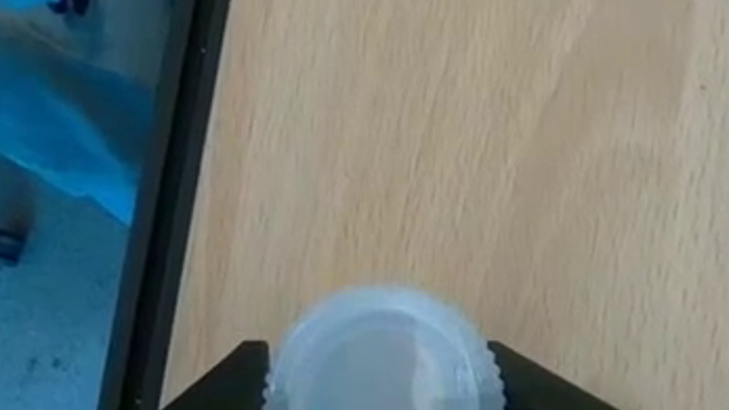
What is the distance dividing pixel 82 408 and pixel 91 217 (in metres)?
0.291

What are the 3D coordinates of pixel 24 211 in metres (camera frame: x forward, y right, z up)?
(1.028, -0.531, -0.009)

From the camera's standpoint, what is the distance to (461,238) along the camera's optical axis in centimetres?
15.2

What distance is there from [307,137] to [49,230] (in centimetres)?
98.9

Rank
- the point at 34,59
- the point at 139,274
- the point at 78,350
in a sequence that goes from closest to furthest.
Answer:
the point at 139,274, the point at 34,59, the point at 78,350

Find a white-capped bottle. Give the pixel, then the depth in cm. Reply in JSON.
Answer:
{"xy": [381, 406], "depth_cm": 8.6}

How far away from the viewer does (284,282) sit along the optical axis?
0.498 feet

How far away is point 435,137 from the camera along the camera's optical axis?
155mm

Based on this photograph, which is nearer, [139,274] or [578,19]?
[578,19]

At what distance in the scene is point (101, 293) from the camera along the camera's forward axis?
3.298 ft

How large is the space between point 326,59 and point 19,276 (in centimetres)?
101.6

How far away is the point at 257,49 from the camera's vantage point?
0.523ft

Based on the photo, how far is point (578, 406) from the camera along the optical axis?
3.22 inches

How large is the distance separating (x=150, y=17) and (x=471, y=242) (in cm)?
97.7

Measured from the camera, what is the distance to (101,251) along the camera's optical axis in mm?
1014

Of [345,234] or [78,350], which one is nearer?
[345,234]

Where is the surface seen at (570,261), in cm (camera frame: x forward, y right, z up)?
(15.0, 4.4, -1.2)

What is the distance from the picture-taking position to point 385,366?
0.087 metres
